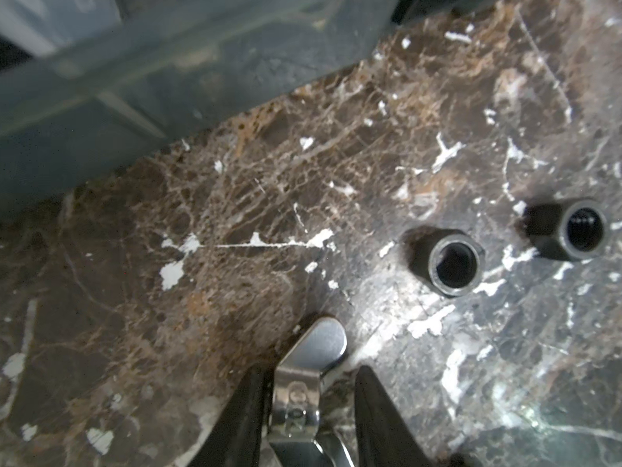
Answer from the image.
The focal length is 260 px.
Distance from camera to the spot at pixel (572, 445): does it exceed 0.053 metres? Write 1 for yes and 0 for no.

1

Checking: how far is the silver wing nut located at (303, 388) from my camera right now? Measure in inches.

3.5 inches

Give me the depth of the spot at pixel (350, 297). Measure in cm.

10.1 centimetres

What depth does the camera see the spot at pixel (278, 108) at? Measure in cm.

9.7 centimetres

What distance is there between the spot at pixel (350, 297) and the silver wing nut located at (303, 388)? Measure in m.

0.034 metres

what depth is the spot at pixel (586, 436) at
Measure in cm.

11.0 centimetres

